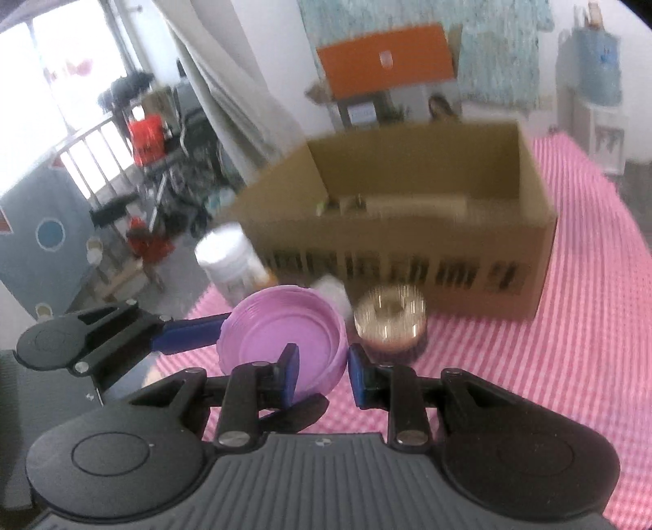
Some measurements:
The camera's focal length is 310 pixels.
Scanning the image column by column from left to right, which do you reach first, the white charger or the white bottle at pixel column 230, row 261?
The white bottle

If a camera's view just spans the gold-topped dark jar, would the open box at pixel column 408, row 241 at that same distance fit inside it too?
No

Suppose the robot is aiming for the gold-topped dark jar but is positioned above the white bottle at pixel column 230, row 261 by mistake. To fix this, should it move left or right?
Right

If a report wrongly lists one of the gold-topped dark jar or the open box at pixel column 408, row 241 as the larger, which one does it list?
The gold-topped dark jar

